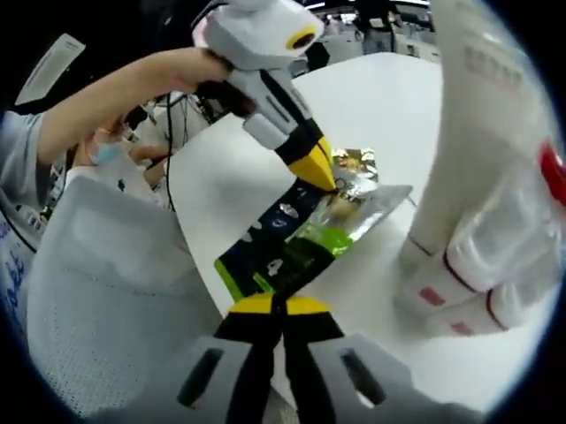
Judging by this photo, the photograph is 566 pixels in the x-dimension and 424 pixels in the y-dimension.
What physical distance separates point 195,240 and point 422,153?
0.29 metres

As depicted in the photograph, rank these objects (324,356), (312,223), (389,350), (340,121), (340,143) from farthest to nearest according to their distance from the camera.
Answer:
(340,121)
(340,143)
(312,223)
(389,350)
(324,356)

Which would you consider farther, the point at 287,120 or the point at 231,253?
the point at 231,253

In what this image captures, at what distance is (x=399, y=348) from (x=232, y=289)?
0.462ft

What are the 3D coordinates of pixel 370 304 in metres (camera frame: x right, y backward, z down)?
(0.063, -0.111, 0.067)

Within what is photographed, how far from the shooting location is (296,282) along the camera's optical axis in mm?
126

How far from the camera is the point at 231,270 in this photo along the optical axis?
6.14 inches

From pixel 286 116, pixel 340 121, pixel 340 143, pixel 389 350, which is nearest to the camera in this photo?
pixel 389 350

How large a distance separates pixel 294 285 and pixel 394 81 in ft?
1.63

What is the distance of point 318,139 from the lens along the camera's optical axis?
156 millimetres

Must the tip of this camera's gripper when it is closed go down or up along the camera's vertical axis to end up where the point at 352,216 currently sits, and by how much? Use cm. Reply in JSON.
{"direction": "up", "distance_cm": 5.1}

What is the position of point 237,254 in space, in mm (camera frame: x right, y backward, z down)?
(-41, -165, 40)

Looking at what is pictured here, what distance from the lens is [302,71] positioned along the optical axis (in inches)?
98.80

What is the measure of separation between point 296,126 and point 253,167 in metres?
0.12

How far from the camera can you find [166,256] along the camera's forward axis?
0.20 m

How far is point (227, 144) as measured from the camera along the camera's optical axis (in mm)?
314

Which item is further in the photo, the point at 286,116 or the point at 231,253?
the point at 231,253

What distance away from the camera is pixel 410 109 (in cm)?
22.7

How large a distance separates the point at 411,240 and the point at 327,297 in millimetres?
72

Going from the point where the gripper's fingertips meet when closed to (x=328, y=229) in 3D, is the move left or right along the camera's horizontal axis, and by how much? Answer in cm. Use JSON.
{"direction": "right", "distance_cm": 2.5}

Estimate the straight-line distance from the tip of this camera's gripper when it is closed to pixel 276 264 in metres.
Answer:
0.03

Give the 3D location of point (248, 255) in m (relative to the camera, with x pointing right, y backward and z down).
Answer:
(-0.029, -0.161, 0.039)

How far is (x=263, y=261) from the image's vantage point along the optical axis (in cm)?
15.2

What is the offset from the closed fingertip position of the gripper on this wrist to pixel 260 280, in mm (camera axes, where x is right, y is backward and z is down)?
(-28, -14, 0)

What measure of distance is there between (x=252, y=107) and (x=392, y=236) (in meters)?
0.15

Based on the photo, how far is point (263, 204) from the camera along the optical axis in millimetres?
198

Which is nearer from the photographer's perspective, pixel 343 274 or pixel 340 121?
pixel 343 274
